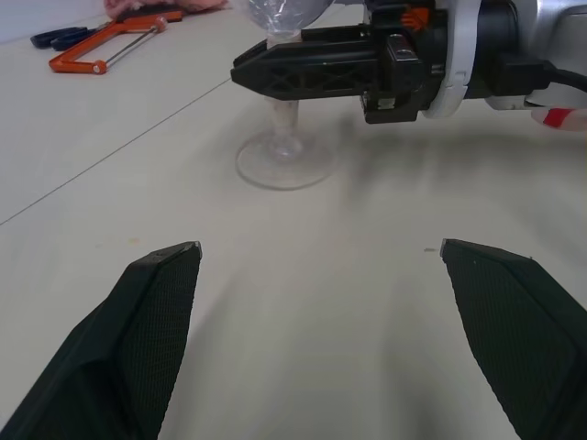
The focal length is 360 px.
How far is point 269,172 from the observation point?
22.7cm

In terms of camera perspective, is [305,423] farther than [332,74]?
No

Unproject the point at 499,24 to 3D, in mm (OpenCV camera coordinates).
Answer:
(91, -88, 158)

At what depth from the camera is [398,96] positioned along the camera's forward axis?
174 millimetres

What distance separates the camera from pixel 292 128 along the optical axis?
0.236 m

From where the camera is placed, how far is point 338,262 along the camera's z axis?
0.548ft

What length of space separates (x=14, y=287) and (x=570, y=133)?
1.101ft

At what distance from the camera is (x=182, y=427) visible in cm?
11.5

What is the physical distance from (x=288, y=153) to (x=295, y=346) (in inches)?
5.57

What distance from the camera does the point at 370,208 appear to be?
0.196 meters

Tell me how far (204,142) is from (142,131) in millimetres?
59

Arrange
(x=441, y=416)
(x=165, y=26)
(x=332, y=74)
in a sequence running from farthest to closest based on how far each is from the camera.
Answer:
(x=165, y=26) > (x=332, y=74) > (x=441, y=416)

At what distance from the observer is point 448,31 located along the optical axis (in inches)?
6.14

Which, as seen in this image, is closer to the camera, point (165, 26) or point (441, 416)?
point (441, 416)

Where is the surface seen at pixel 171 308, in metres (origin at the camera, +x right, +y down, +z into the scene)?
(-0.027, 0.019, 0.080)

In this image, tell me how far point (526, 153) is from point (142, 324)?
0.245m

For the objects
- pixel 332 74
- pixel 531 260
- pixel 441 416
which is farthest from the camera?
pixel 332 74

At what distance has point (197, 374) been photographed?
0.423 feet

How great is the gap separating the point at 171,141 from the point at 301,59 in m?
0.140

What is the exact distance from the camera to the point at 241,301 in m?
0.153

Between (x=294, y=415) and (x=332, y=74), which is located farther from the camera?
(x=332, y=74)

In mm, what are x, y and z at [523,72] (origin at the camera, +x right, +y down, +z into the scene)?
(99, -64, 153)

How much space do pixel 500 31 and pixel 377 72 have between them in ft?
0.190
